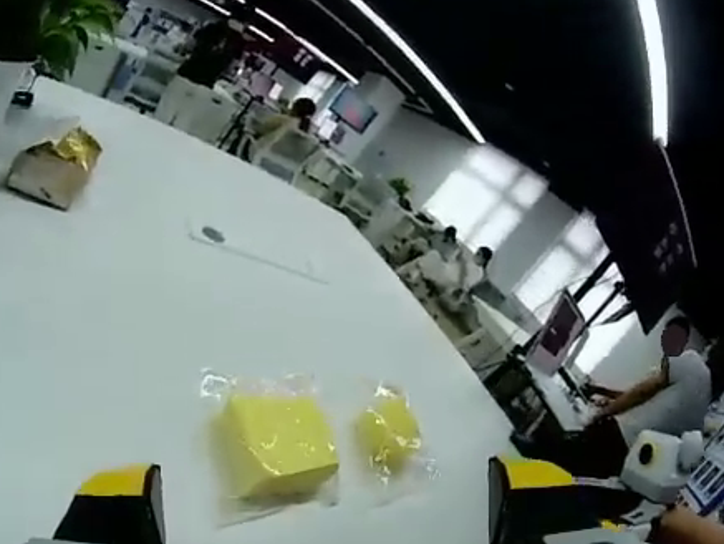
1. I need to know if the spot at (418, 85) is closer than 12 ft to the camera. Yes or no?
No
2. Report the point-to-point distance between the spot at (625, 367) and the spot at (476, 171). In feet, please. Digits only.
12.6
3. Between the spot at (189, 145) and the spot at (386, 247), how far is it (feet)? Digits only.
13.4
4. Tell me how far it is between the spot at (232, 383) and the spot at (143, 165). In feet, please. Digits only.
1.6
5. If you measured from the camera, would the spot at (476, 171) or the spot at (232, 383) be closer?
spot at (232, 383)
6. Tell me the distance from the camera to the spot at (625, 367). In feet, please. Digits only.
11.6
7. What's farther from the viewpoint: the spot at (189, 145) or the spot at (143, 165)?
spot at (189, 145)
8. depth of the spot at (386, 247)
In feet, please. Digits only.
15.8
